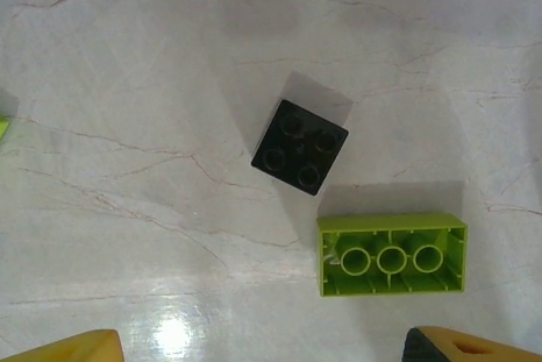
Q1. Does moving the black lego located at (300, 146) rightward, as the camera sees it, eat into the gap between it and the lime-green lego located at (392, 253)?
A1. Yes

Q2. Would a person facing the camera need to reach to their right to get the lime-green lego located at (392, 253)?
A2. No

